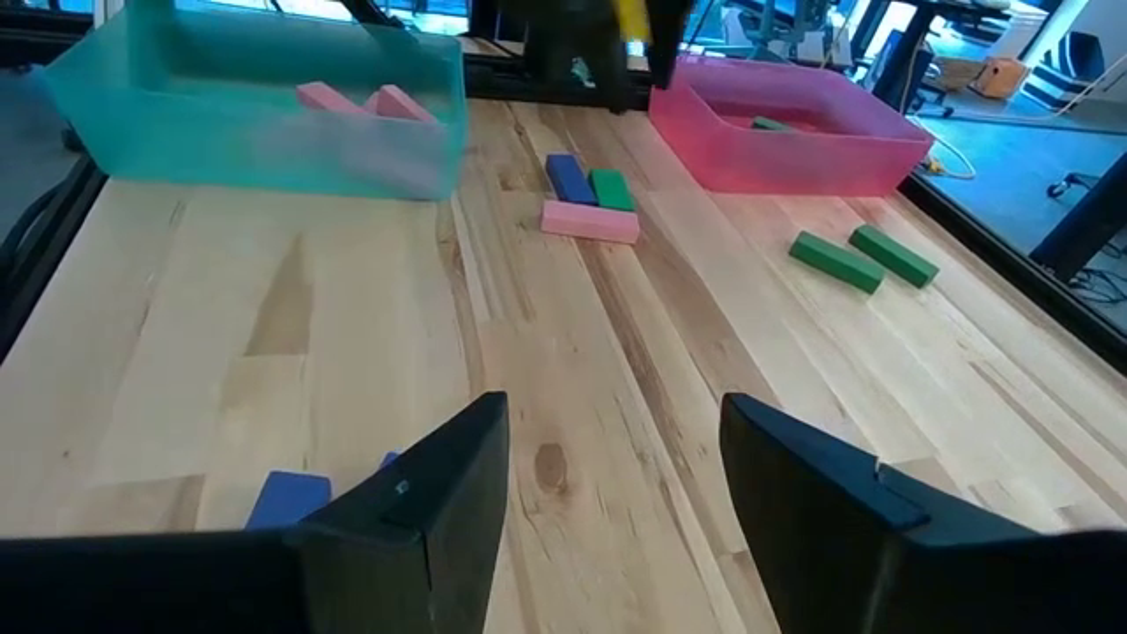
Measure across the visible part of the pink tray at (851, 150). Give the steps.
Actual size: about 28.0 cm
Edge pixels: (652, 118), (931, 145)
Size in pixels = sqrt((931 - 652)^2 + (145 - 118)^2) = 280 px
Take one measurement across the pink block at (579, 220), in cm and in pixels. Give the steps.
Actual size: about 7.3 cm
Edge pixels: (544, 215), (637, 229)
Size in pixels = sqrt((637 - 544)^2 + (229 - 215)^2) = 94 px
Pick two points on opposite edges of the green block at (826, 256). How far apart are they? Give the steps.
Actual size: about 7.2 cm
Edge pixels: (795, 242), (880, 281)
Size in pixels = sqrt((880 - 795)^2 + (281 - 242)^2) = 94 px
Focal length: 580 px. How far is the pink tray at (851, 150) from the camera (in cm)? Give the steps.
Depth = focal length * actual size / size in pixels = 580 * 28.0 / 280 = 58.0 cm
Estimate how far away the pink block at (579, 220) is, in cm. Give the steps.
Depth = focal length * actual size / size in pixels = 580 * 7.3 / 94 = 45.0 cm
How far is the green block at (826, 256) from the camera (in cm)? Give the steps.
Depth = focal length * actual size / size in pixels = 580 * 7.2 / 94 = 44.4 cm
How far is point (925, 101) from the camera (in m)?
3.790
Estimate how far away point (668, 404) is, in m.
0.333
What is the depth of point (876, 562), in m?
0.063
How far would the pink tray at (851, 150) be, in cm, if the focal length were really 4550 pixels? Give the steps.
Depth = focal length * actual size / size in pixels = 4550 * 28.0 / 280 = 455.0 cm
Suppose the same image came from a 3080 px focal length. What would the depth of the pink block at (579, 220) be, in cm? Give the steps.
Depth = focal length * actual size / size in pixels = 3080 * 7.3 / 94 = 239.2 cm
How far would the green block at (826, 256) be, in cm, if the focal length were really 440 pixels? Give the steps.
Depth = focal length * actual size / size in pixels = 440 * 7.2 / 94 = 33.7 cm
